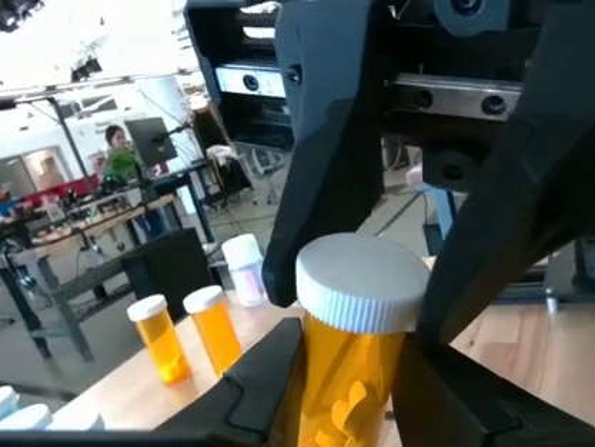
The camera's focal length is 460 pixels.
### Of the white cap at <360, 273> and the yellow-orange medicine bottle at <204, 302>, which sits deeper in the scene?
the yellow-orange medicine bottle

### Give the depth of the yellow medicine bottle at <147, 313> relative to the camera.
32 centimeters

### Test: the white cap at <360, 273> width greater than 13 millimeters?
yes

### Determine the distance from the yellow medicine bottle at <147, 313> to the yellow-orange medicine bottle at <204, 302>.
5 centimeters

